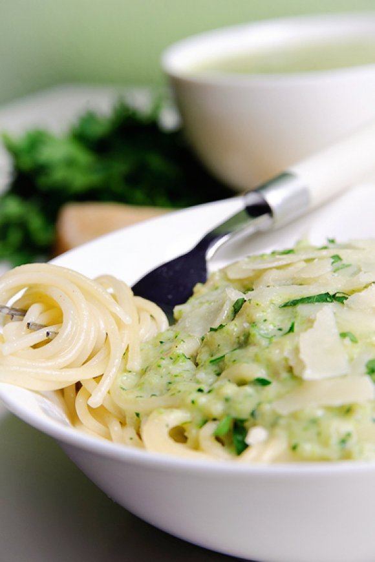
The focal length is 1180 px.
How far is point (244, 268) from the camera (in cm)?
44.6
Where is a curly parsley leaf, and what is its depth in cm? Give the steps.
Location: (317, 299)
Endpoints: (280, 305), (348, 296)
Apparent span = sqrt((348 - 280)**2 + (305 - 296)**2) = 69 px
True span ~ 2.3 cm
Depth = focal length * true span / apparent span = 1180 * 2.3 / 69 = 39.3 cm
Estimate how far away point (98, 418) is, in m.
0.408
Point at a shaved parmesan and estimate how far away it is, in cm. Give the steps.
Location: (271, 262)
Endpoints: (226, 271), (333, 250)
Apparent span = sqrt((333 - 226)**2 + (271 - 250)**2) = 109 px
True span ~ 4.1 cm
Depth = focal length * true span / apparent span = 1180 * 4.1 / 109 = 44.4 cm
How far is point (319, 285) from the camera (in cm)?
41.2
